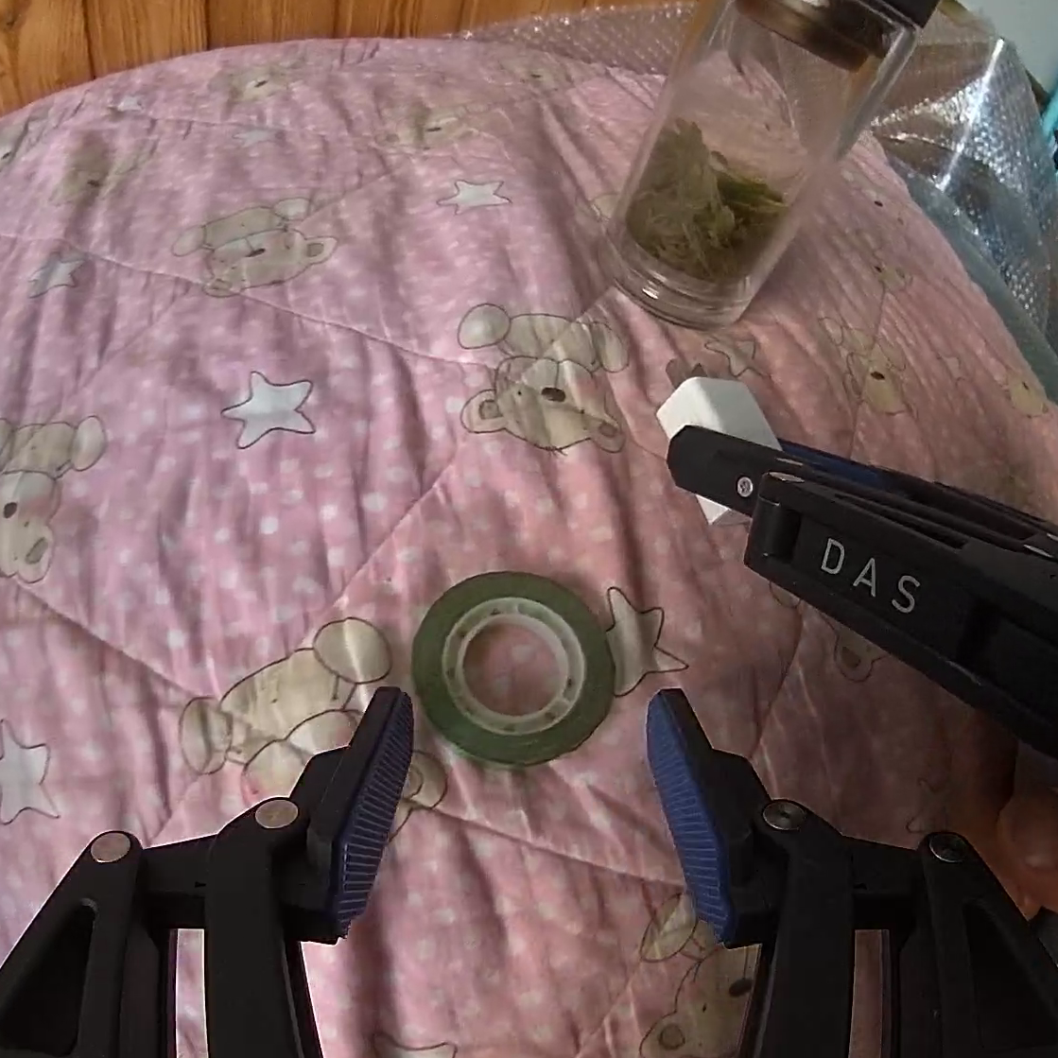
Operator: Reading the image from its top edge downward, does the eraser at x=729, y=408 come before the tape roll at x=524, y=600?
Robot: Yes.
Operator: If the two objects switched spots, which would shift right in the camera's view, the eraser at x=729, y=408 or the tape roll at x=524, y=600?
Robot: The tape roll.
Operator: Which of the eraser at x=729, y=408 or the tape roll at x=524, y=600 does not have the other one to its left, from the camera's view?
Robot: The tape roll.
Operator: If the picture were mirrored top-to-bottom, would the eraser at x=729, y=408 then sit nearer the bottom edge than the tape roll at x=524, y=600?
Robot: Yes.
